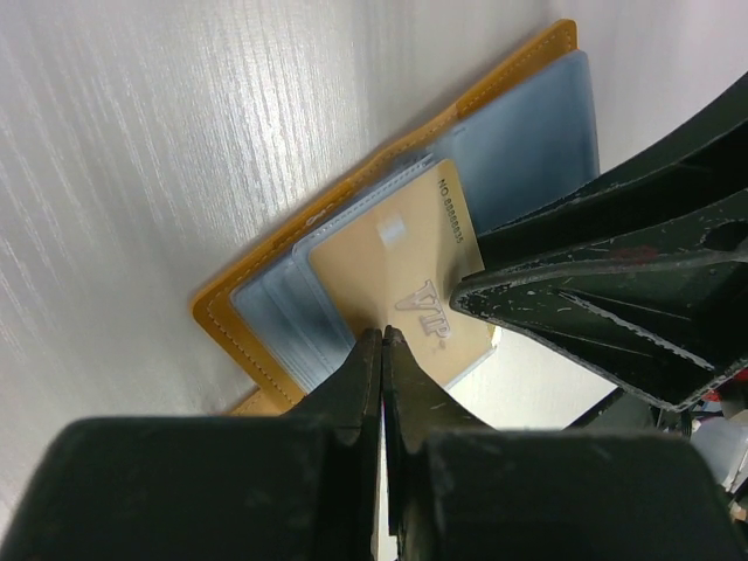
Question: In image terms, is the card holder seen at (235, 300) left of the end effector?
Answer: Yes

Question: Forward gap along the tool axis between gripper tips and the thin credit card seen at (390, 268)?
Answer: 0.7 inches forward.

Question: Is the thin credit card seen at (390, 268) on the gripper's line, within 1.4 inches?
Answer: Yes

